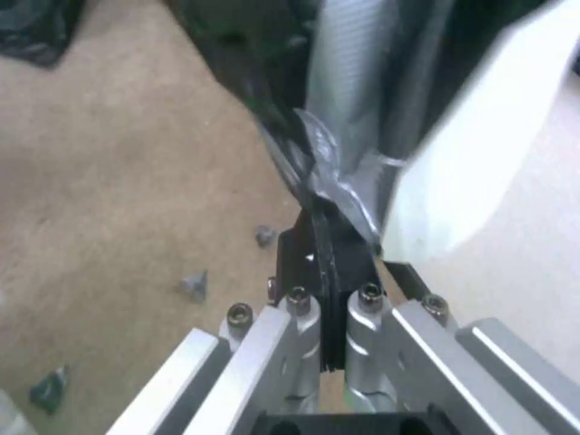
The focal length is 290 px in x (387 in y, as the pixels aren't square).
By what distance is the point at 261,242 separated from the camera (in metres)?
0.601

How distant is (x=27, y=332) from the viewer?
444 mm

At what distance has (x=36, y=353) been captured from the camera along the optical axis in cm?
43.8

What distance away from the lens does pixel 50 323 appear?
0.457 metres

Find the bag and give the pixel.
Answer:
(338,175)

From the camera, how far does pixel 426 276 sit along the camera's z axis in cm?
62.1

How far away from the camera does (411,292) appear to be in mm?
664

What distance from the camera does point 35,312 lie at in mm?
457

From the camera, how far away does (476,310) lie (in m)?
0.559
